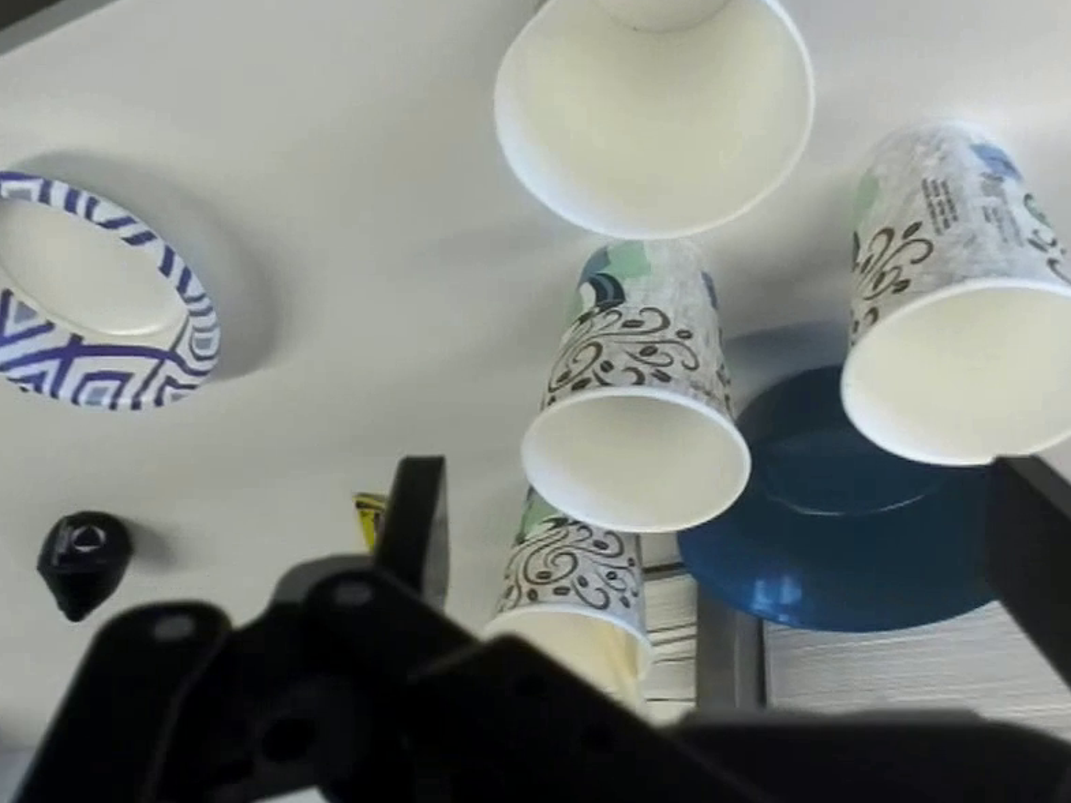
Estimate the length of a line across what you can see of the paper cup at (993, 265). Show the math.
Real size: about 12.2 cm
Edges: (978, 464), (1003, 150)
Size in the image = sqrt((1003 - 978)^2 + (464 - 150)^2) = 315 px
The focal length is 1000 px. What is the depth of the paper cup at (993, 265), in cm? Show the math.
Distance = focal length * real size / size in the image = 1000 * 12.2 / 315 = 38.7 cm
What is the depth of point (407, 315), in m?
0.524
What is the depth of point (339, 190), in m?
0.469
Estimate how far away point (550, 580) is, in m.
0.475
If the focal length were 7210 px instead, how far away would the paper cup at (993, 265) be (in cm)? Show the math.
Distance = focal length * real size / size in the image = 7210 * 12.2 / 315 = 279.2 cm
